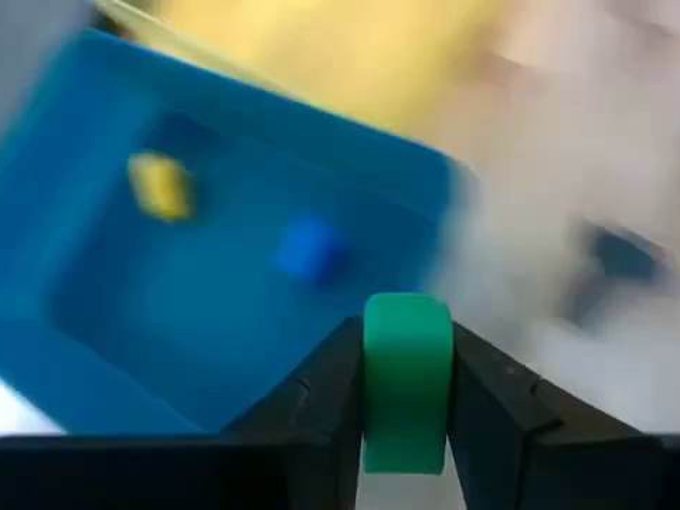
which of the yellow block at column 163, row 184 and the blue block at column 310, row 248 does the camera see from farther away
The yellow block.
Is the spot at column 455, row 265 more remote from the camera than the spot at column 333, row 60? Reply YES or NO.
NO.
How far away does the spot at column 516, row 41 sit from the point where this was shot?
Approx. 26.4 cm.
does the spot at column 428, row 415 sit further than 4 cm away from the lens
Reply YES or NO.
YES.
Any idea how far the yellow block at column 163, row 184 is from the spot at column 455, row 265?
Approx. 17.7 cm.
Not the pixel distance, the real one: how far is the blue block at column 310, row 248 from the spot at column 516, row 41?
Approx. 17.1 cm.
How far is the spot at column 400, row 414 from me, looking through this camera?
Approx. 8.8 cm.
How much further away from here is the spot at column 279, row 233 than the spot at column 558, row 383?
Approx. 6.0 cm.
